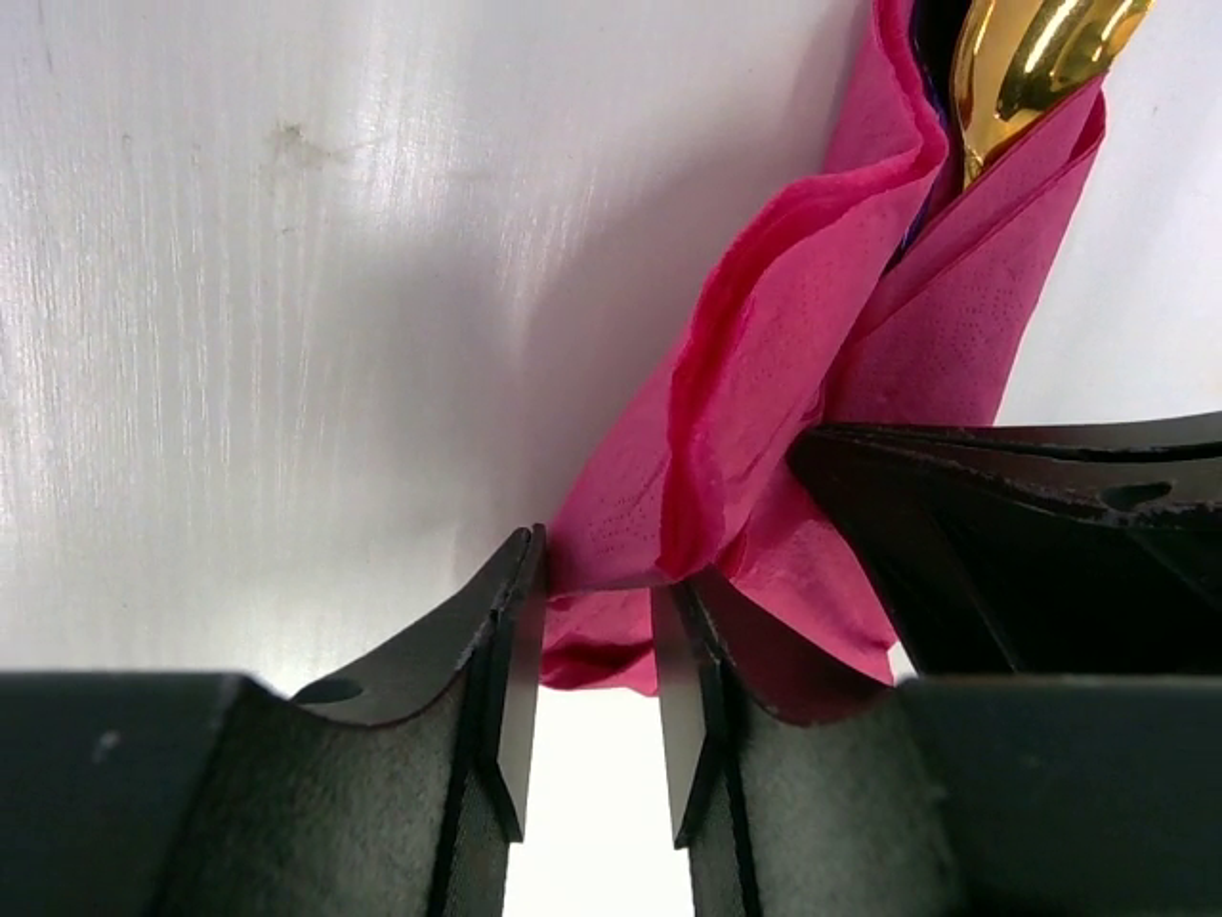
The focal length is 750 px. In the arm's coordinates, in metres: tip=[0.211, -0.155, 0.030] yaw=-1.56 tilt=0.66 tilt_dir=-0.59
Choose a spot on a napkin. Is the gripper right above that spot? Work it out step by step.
Napkin: at (808, 333)
Where the gripper would land: (558, 514)
Error right in the picture ≈ 0.033 m
Error up in the picture ≈ 0.045 m
Picture right, in the arm's axes = (cos(yaw), sin(yaw)) = (cos(-1.56), sin(-1.56)) = (0.011, -1.000)
Picture up, in the arm's axes = (-sin(yaw), cos(yaw)) = (1.000, 0.011)
Move = error right × picture right + error up × picture up = 0.033 × (0.011, -1.000) + 0.045 × (1.000, 0.011) = (0.045, -0.033) m
New position = tip + move = (0.211, -0.155) + (0.045, -0.033) = (0.256, -0.188) m
Length of the move = √(0.045² + (-0.033)²) = 0.056 m
Lined up (within 0.02 m)? 0.056 ≥ 0.02, so no
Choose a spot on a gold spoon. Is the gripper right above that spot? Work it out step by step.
Gold spoon: at (1024, 52)
Where the gripper would land: (558, 514)
Error right in the picture ≈ 0.095 m
Error up in the picture ≈ 0.096 m
Picture right, in the arm's axes = (cos(yaw), sin(yaw)) = (cos(-1.56), sin(-1.56)) = (0.011, -1.000)
Picture up, in the arm's axes = (-sin(yaw), cos(yaw)) = (1.000, 0.011)
Move = error right × picture right + error up × picture up = 0.095 × (0.011, -1.000) + 0.096 × (1.000, 0.011) = (0.097, -0.094) m
New position = tip + move = (0.211, -0.155) + (0.097, -0.094) = (0.308, -0.249) m
Length of the move = √(0.097² + (-0.094)²) = 0.135 m
Lined up (within 0.02 m)? 0.135 ≥ 0.02, so no
